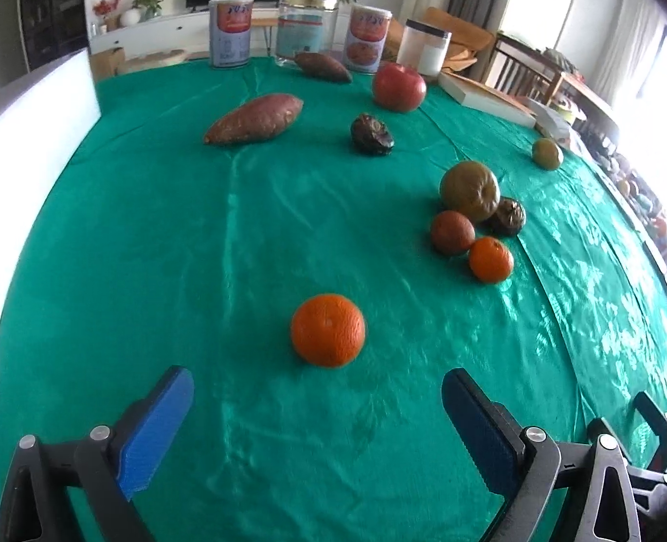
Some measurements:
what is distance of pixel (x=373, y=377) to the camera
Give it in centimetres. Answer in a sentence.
The range from the camera to pixel (x=373, y=377) is 14.6 cm.
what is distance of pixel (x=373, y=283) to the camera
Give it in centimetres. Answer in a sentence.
The range from the camera to pixel (x=373, y=283) is 18.0 cm.
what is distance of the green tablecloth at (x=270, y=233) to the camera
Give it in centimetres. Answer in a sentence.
The range from the camera to the green tablecloth at (x=270, y=233) is 18.8 cm.
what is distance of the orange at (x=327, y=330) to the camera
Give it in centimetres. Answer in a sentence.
The range from the camera to the orange at (x=327, y=330) is 13.0 cm.
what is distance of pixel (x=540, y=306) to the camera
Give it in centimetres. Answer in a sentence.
The range from the camera to pixel (x=540, y=306) is 19.7 cm.
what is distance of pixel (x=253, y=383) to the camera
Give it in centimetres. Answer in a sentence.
The range from the camera to pixel (x=253, y=383) is 13.4 cm.
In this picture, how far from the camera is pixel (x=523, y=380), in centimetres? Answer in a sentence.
Measured from the camera, pixel (x=523, y=380) is 15.8 cm away.
